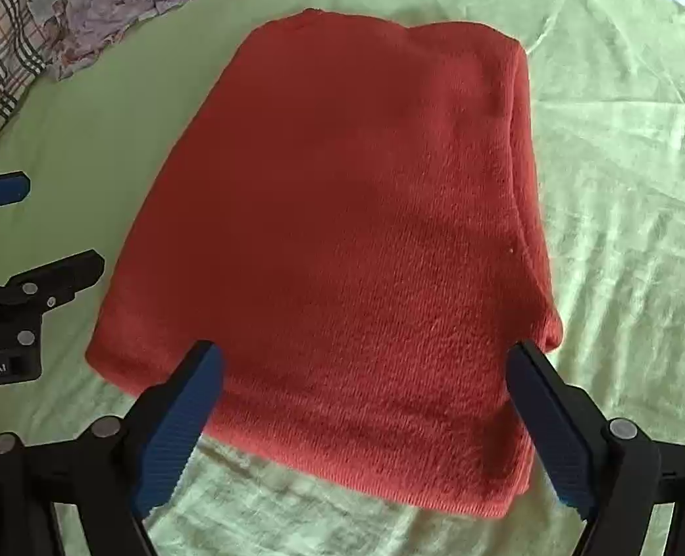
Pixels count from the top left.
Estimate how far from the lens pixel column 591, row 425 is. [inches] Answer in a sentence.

Pixel column 591, row 425 lies at roughly 2.8 inches from the camera.

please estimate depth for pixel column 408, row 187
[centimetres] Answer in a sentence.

Pixel column 408, row 187 sits 18.4 centimetres from the camera.

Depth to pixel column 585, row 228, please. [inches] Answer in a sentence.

The estimated depth of pixel column 585, row 228 from the camera is 7.8 inches.

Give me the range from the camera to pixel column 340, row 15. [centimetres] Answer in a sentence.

From where the picture was taken, pixel column 340, row 15 is about 26.2 centimetres away.

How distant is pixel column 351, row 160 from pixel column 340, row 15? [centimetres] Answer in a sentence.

The distance of pixel column 340, row 15 from pixel column 351, row 160 is about 15.5 centimetres.

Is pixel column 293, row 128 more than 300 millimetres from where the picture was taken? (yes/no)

No

